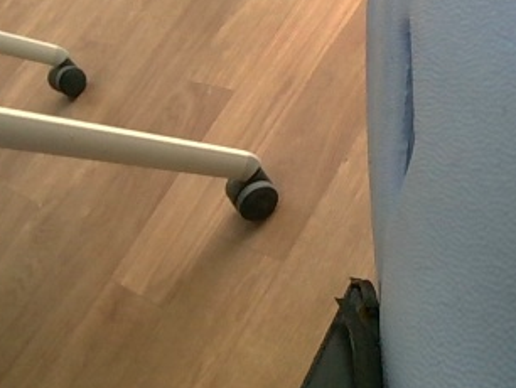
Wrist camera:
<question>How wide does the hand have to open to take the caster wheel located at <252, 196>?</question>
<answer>45mm</answer>
